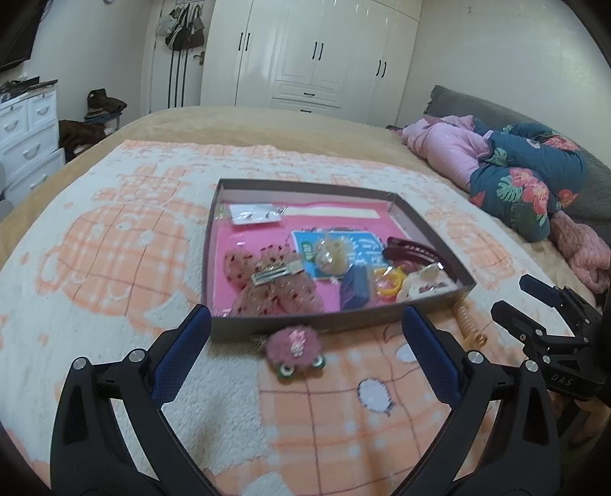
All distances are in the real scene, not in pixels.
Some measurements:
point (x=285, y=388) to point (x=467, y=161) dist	941 mm.
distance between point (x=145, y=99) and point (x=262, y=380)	3530 mm.
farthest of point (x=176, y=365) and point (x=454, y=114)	Point (x=454, y=114).
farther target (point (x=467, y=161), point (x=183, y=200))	Point (x=467, y=161).
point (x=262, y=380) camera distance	147 mm.
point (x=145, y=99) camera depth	2153 mm.
